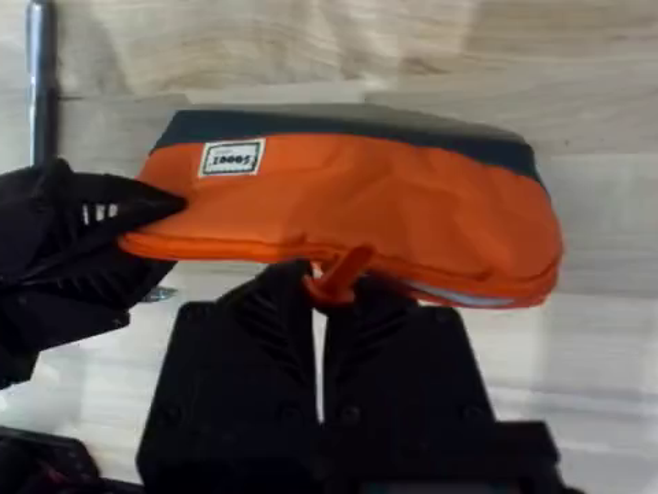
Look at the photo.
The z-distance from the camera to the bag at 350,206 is 22 centimetres.
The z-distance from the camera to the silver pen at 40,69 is 29 centimetres.
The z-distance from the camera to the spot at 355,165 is 23 centimetres.
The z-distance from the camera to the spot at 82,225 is 23 centimetres.
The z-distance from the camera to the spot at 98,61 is 29 centimetres.
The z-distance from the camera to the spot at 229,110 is 29 centimetres.
